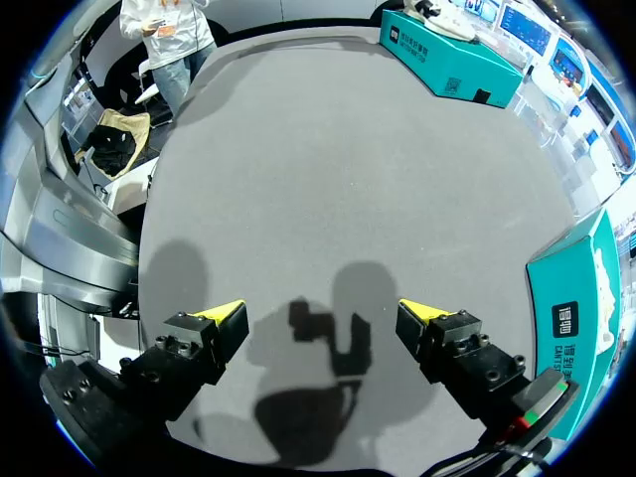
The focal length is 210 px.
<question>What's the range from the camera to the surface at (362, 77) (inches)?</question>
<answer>I'd estimate 15.2 inches.</answer>
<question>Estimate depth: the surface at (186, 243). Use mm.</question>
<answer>Its depth is about 252 millimetres.</answer>
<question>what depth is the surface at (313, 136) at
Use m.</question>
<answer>I'd say 0.311 metres.</answer>
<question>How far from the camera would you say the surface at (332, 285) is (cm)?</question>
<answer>That's 23.0 centimetres.</answer>
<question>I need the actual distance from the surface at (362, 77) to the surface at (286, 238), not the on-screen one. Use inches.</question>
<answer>I get 16.0 inches.</answer>
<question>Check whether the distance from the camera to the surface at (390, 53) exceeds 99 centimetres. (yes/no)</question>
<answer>No.</answer>
